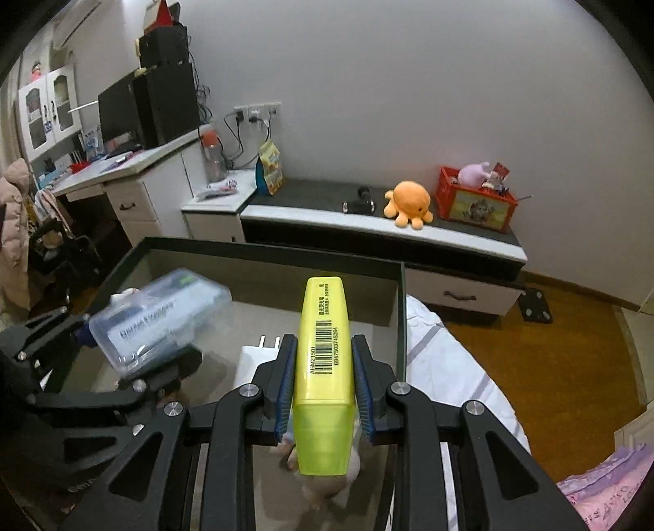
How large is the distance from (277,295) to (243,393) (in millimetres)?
159

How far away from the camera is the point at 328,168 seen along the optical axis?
1.08m

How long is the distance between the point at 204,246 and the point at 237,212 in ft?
2.46

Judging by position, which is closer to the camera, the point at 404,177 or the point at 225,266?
the point at 225,266

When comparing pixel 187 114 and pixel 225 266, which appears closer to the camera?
pixel 225 266

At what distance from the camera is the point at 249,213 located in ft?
3.05

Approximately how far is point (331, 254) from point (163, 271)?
197 millimetres

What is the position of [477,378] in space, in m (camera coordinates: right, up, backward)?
(0.131, -0.083, -0.171)

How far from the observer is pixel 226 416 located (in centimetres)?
6.4

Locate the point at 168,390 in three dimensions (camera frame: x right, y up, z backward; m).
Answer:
(-0.077, -0.055, -0.100)

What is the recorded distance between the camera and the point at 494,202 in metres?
0.78

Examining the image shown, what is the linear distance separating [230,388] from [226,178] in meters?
1.15

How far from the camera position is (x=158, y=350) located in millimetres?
108

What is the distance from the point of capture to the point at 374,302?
8.39 inches

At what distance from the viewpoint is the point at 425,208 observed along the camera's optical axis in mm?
828

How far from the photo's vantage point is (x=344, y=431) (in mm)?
83

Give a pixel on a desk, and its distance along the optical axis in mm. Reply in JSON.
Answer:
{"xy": [123, 172], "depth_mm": 653}

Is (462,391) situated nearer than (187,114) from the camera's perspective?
Yes
